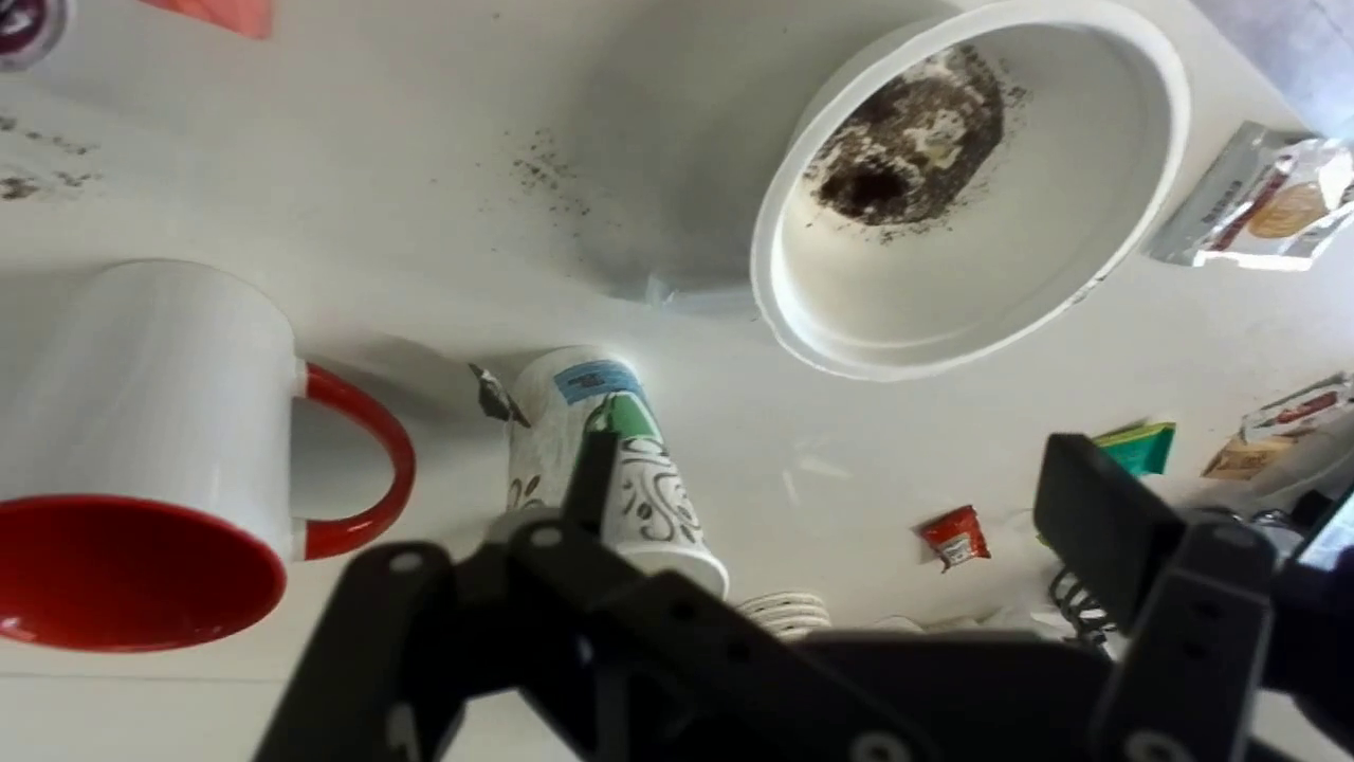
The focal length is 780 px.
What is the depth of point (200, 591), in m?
0.26
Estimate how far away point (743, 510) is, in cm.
47.3
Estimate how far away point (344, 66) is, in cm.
23.5
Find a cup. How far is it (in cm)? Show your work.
Pixel: (152, 536)
Opposite edges: (207, 268), (207, 640)
Apparent span = 640 − 268 = 372 px
Physical span ≈ 12.8 cm
Distance from the camera = focal length × physical span ÷ apparent span = 780 × 12.8 ÷ 372 = 26.8 cm
